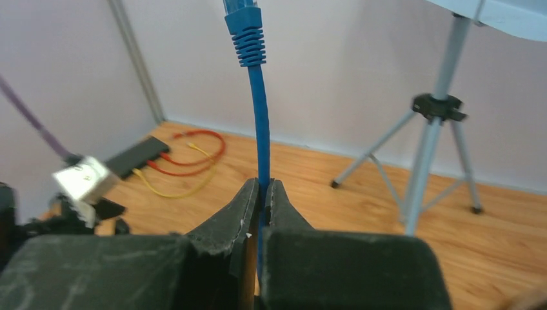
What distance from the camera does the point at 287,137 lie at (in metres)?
0.829

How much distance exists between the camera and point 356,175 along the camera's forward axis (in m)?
0.693

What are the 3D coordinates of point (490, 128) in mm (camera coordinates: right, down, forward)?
(463, -53, 576)

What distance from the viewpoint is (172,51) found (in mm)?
826

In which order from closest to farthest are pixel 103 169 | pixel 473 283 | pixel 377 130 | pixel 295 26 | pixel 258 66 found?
pixel 258 66 → pixel 103 169 → pixel 473 283 → pixel 295 26 → pixel 377 130

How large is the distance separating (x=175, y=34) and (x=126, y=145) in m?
0.400

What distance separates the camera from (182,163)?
0.795 meters

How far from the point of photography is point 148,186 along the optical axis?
2.395 ft

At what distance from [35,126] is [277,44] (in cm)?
61.4

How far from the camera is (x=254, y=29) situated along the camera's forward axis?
0.362 feet

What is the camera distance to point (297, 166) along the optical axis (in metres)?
0.740

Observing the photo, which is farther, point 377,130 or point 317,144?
point 317,144

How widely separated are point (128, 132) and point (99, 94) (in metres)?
0.152

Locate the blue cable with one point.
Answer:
[260,123]

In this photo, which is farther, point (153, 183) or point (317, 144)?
point (317, 144)

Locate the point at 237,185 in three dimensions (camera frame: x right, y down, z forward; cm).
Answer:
(-8.4, 8.0, 70.6)

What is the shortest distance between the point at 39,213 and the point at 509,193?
44.58 inches

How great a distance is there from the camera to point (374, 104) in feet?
2.169
